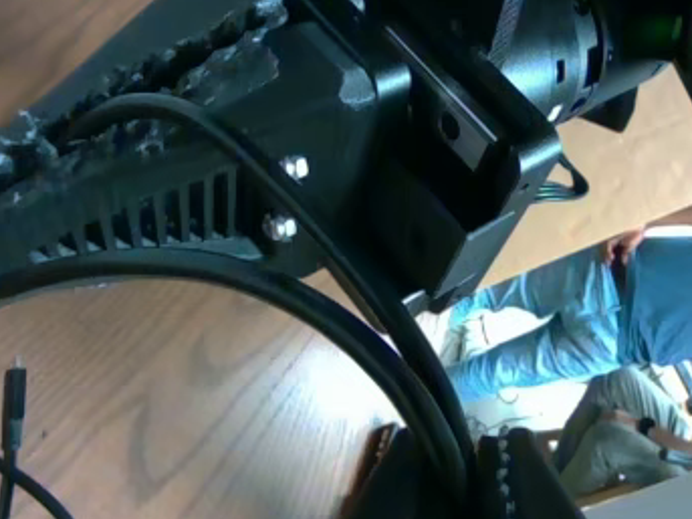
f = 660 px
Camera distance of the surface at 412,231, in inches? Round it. Roughly 6in.
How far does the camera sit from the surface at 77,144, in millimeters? Roughly 126mm.
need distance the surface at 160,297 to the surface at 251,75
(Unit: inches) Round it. Roughly 16in.
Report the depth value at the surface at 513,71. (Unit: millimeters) Roughly 160mm.
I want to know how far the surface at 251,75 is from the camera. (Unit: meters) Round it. Roughly 0.13m.
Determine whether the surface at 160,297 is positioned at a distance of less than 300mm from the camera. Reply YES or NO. NO.
